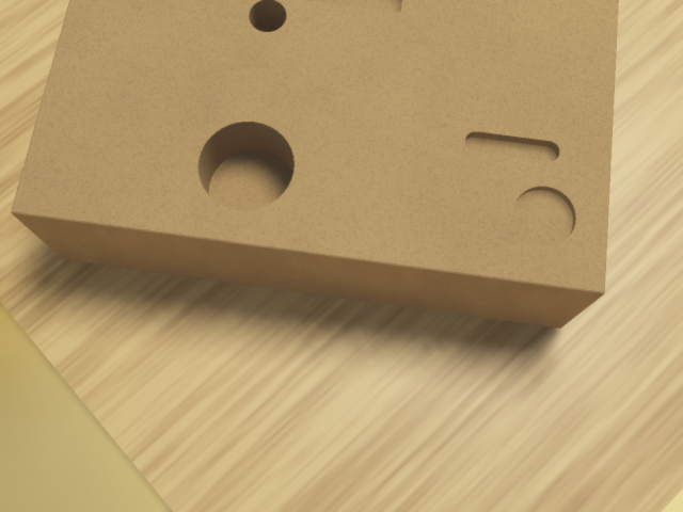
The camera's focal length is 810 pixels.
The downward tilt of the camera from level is 73 deg.
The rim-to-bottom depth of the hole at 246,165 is 3 cm.
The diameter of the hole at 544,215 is 2 cm.
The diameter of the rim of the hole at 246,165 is 4 cm.
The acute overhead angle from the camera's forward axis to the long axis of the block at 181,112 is 83 deg.
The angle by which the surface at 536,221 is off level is 0 deg.
